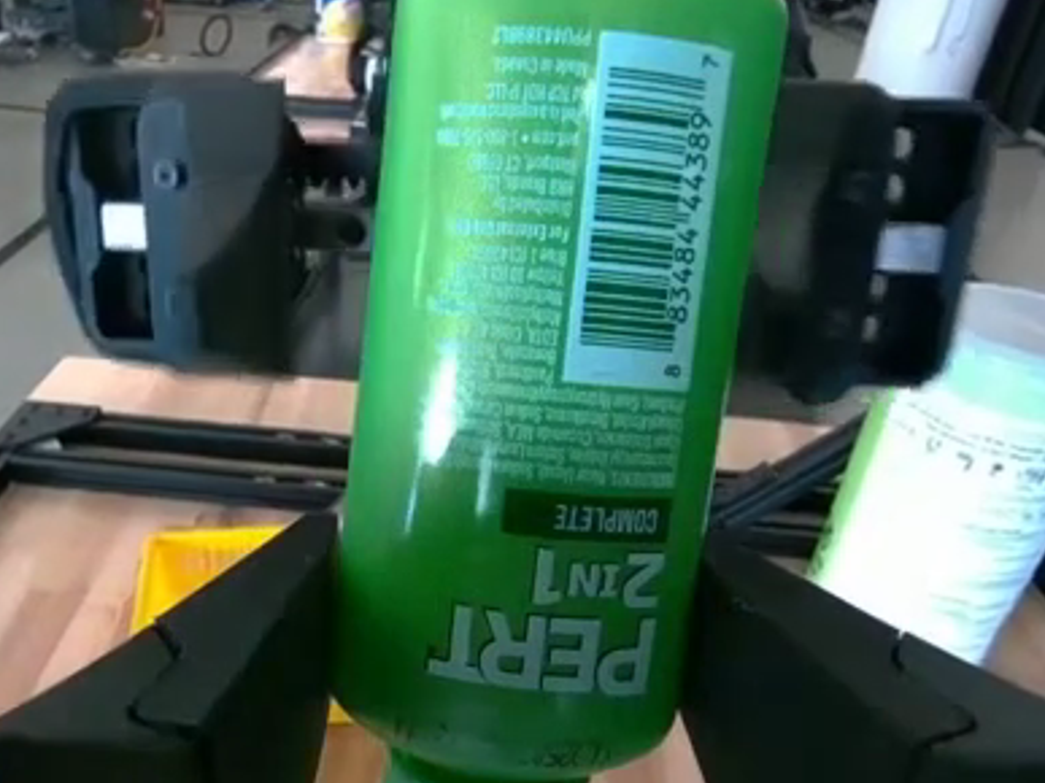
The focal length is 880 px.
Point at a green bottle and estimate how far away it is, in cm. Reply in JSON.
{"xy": [549, 333], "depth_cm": 8.0}
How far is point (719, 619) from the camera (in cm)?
8.5
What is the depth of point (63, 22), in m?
5.187
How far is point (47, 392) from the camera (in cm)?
71.3
